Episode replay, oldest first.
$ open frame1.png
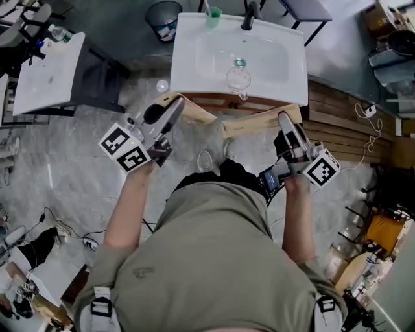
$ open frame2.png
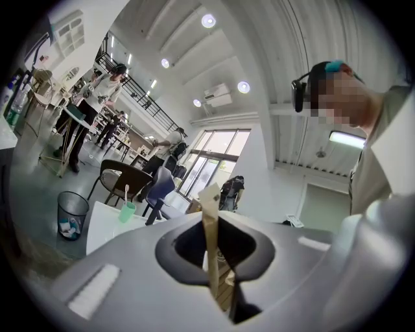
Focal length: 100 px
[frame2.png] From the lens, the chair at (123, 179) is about 0.65 metres away.
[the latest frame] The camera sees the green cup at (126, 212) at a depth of 0.34 metres.
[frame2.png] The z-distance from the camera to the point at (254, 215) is 2.37 metres.
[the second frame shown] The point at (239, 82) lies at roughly 3.42 metres from the camera.
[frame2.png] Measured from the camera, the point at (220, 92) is 3.94 metres away.
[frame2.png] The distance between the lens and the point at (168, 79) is 4.27 metres.
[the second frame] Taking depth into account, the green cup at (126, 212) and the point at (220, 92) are 5.18 metres apart.
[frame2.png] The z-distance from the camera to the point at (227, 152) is 4.41 metres.
